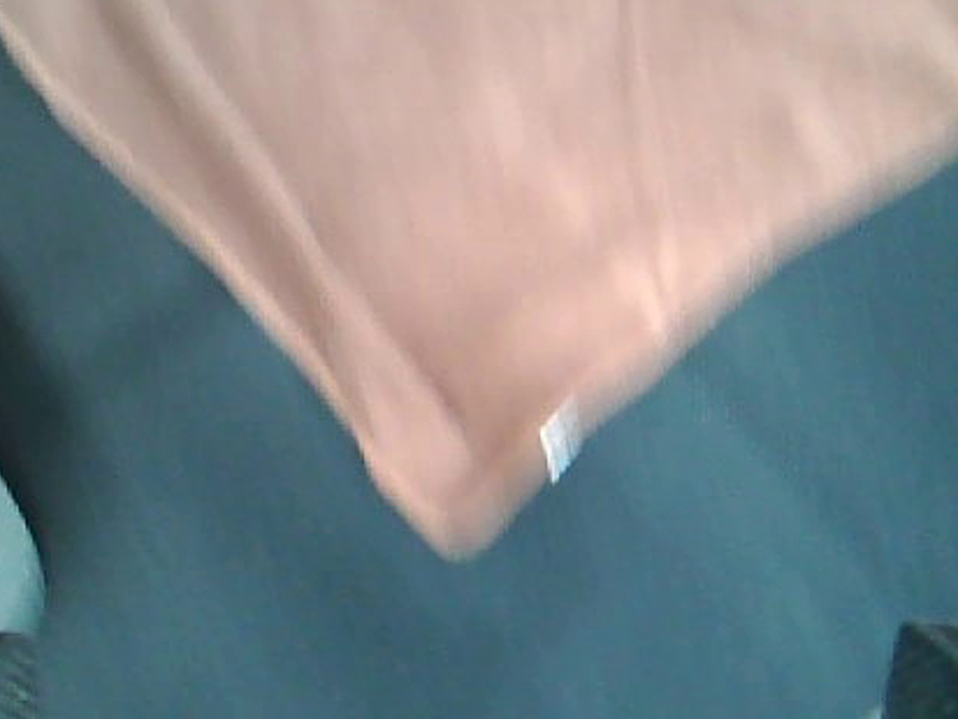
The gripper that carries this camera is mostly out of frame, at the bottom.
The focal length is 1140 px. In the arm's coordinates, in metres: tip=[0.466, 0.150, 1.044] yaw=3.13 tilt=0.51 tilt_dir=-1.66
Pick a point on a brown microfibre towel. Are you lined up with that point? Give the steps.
Brown microfibre towel: pixel (490, 147)
Going straight down, the gripper lands at: (403, 611)
Offset right in the image ≈ 0.031 m
Offset up in the image ≈ 0.186 m
Image right, in the arm's axes = (cos(yaw), sin(yaw)) = (cos(3.13), sin(3.13)) = (-1.000, 0.012)
Image up, in the arm's axes = (-sin(yaw), cos(yaw)) = (-0.012, -1.000)
Move = offset right · image right + offset up · image up = 0.031 · (-1.000, 0.012) + 0.186 · (-0.012, -1.000) = (-0.033, -0.186) m
Target = tip + move = (0.466, 0.150) + (-0.033, -0.186) = (0.433, -0.036) m
Distance to move = √((-0.033)² + (-0.186)²) = 0.189 m
Lined up (within 0.02 m)? 0.189 ≥ 0.02, so no
